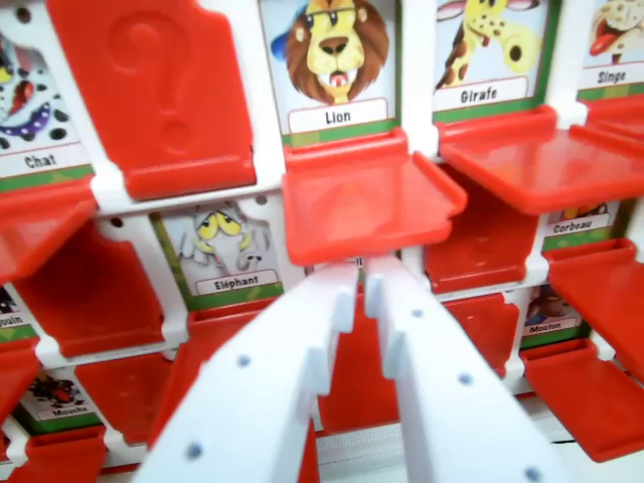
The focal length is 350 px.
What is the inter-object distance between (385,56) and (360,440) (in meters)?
0.120

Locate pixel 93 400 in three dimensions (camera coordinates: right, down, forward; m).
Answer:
(-0.065, 0.049, 0.098)

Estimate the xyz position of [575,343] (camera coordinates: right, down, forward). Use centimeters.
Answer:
(8.5, 3.9, 11.8)

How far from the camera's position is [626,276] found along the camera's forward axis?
0.294 ft

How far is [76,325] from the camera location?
0.086 m

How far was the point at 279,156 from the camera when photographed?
0.072 m

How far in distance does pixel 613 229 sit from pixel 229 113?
0.108m

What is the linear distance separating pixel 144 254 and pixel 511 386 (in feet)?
0.391

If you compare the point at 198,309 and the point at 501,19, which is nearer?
the point at 501,19

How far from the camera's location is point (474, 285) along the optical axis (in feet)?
0.305

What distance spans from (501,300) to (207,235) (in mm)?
81

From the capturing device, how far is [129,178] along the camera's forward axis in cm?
6.8

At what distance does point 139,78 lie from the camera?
0.061 m

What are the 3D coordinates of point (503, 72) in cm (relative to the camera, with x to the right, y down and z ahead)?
(3.9, -3.4, 7.5)

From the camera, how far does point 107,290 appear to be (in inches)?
3.26

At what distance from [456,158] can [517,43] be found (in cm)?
3.1

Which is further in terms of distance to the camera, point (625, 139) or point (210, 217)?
point (210, 217)

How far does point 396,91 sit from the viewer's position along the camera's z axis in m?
0.073

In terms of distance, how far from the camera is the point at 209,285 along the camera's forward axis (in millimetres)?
93

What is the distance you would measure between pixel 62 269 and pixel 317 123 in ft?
0.216

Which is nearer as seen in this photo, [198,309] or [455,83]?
[455,83]
